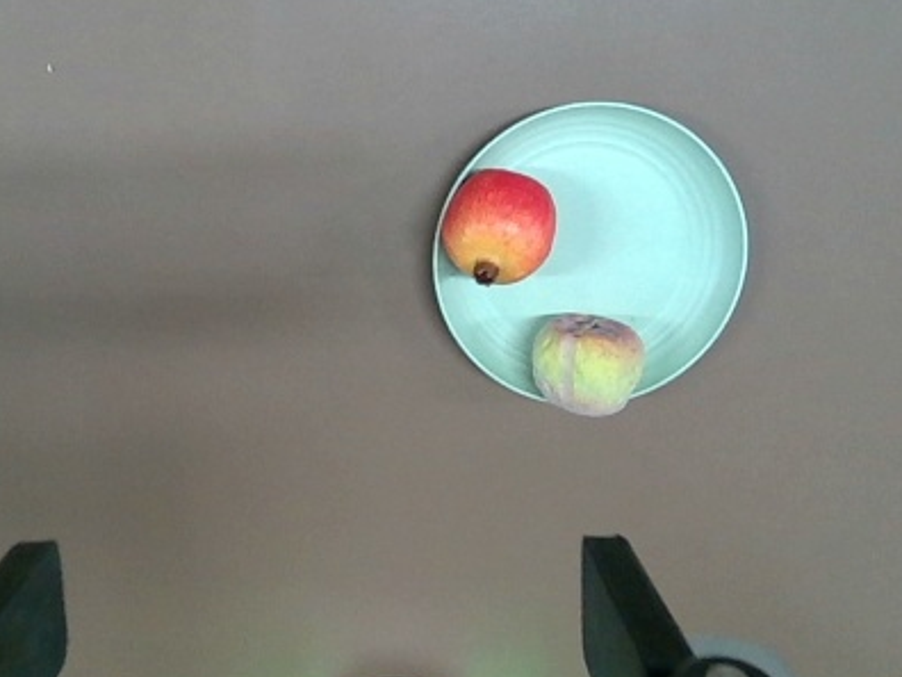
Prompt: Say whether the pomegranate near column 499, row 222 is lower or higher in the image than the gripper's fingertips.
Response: In the image, the pomegranate near column 499, row 222 appears higher than the gripper's fingertips.

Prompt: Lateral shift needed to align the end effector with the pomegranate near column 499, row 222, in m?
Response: Looks like 0.089 m right.

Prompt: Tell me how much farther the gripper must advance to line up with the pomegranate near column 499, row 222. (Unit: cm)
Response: About 39.4 cm along the axis.

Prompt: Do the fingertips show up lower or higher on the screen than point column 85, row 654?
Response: The fingertips are higher in the camera image.

